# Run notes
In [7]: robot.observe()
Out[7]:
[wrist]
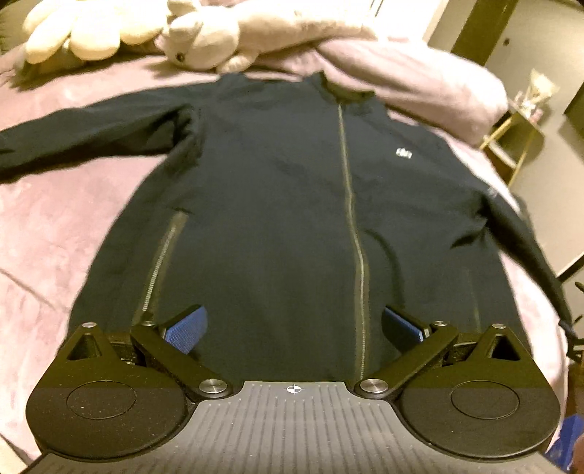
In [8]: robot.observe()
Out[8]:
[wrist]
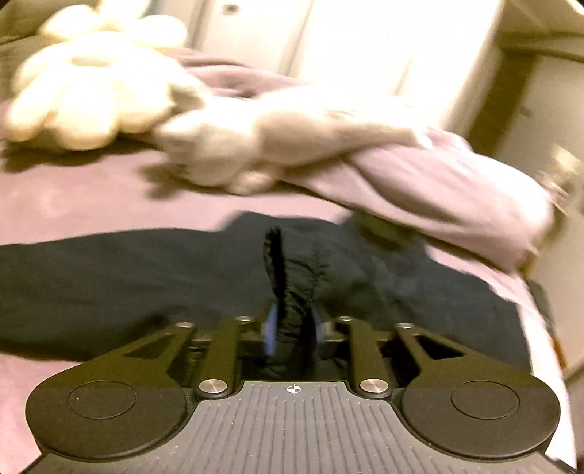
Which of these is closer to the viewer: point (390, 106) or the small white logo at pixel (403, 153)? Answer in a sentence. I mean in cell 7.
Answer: The small white logo at pixel (403, 153) is closest.
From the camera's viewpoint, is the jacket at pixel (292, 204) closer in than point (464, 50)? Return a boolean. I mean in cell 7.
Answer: True
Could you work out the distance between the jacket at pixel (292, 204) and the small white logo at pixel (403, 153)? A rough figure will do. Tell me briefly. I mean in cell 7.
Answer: Approximately 0.27 m.
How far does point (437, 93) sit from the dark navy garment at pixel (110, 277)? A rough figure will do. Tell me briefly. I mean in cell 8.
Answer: About 2.21 m.
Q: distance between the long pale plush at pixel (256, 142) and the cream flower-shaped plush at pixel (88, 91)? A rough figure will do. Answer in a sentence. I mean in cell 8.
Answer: The distance is about 0.38 m.
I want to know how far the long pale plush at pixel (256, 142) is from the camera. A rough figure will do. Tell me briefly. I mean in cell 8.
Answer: About 0.46 m.
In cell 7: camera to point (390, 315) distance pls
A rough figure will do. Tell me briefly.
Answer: Around 0.12 m.
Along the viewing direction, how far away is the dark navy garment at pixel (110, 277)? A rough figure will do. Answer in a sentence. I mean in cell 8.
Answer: That's 0.24 m.
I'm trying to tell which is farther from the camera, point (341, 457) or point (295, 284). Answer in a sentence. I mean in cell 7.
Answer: Point (295, 284) is deeper.
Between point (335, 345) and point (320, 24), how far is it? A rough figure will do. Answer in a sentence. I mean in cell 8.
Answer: I get 2.10 m.
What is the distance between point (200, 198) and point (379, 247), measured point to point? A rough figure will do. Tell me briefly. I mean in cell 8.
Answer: Roughly 0.31 m in a straight line.
